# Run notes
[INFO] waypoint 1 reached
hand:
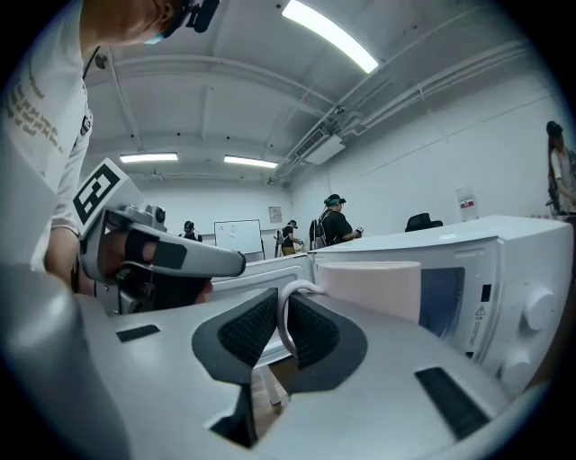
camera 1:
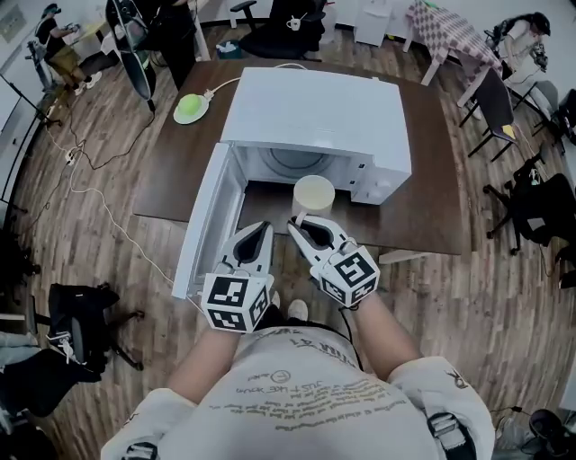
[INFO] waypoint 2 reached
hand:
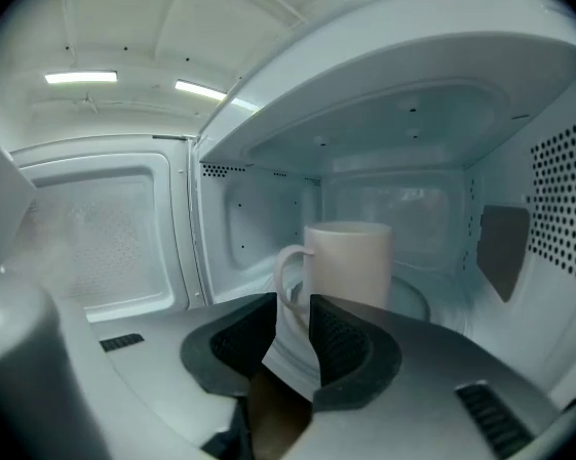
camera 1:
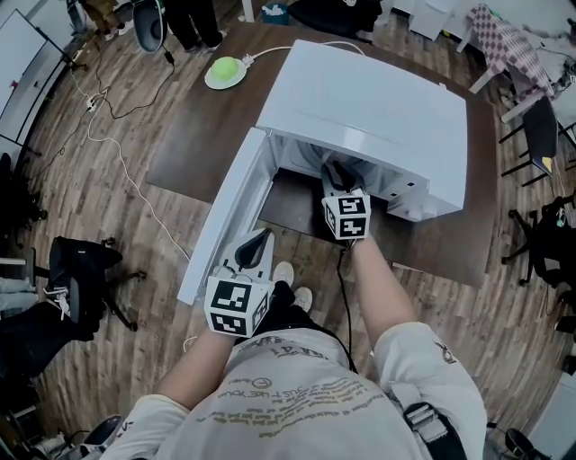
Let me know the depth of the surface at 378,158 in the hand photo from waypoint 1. Depth: 215 cm.
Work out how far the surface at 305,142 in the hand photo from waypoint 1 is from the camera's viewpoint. It's 261 cm away.
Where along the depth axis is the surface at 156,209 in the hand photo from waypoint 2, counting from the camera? Close to 14 cm.
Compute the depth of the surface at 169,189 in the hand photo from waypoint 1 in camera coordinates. Its depth is about 306 cm.
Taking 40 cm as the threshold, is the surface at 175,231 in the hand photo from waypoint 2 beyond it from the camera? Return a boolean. false
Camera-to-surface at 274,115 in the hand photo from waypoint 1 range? Looks like 225 cm.
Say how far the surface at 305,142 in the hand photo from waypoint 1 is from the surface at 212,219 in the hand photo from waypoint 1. About 309 cm, straight-line.
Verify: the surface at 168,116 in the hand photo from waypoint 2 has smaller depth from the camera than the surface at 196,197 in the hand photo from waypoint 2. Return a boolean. false
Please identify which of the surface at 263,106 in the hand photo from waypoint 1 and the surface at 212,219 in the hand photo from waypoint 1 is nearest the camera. The surface at 263,106 in the hand photo from waypoint 1 is closer.
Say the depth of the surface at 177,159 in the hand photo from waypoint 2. It's roughly 15 cm from the lens.
